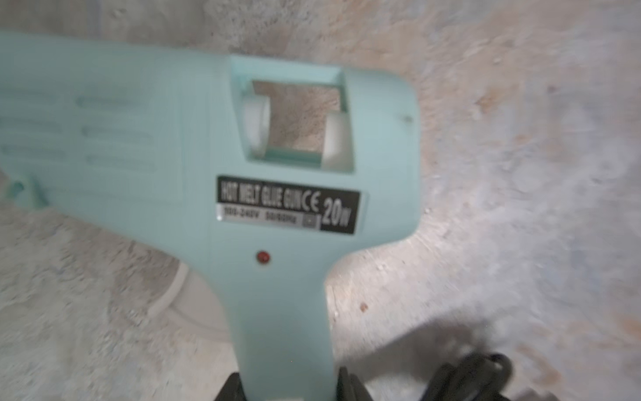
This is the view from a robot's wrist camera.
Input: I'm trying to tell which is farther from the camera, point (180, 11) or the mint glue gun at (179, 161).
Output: point (180, 11)
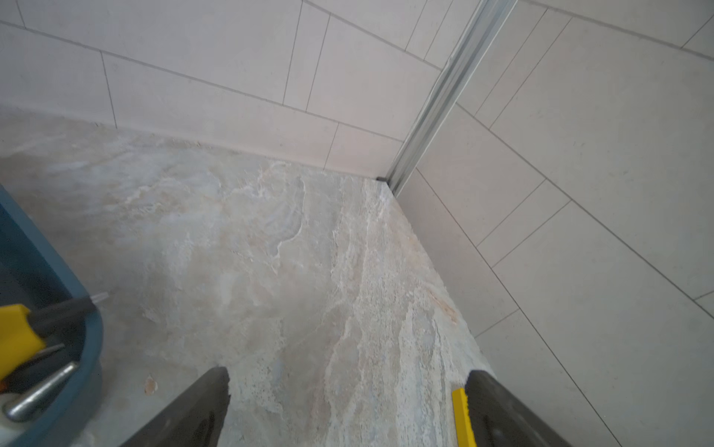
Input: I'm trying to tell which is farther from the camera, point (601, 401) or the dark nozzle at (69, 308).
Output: point (601, 401)
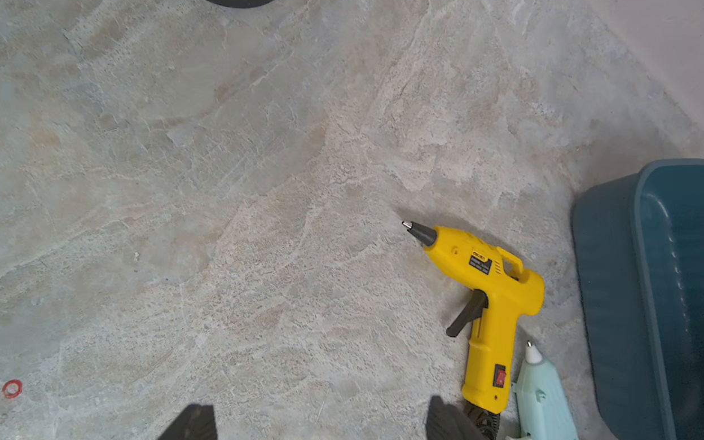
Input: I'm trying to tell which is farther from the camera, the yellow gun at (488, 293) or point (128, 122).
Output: the yellow gun at (488, 293)
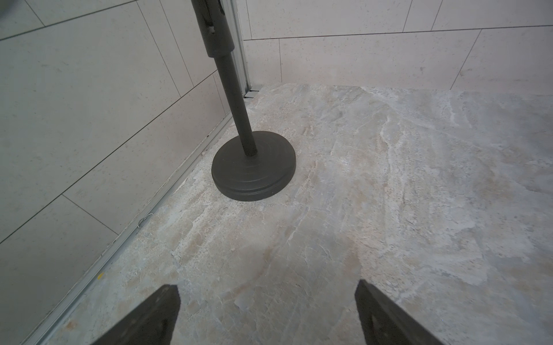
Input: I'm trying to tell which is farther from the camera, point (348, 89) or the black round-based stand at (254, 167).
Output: point (348, 89)
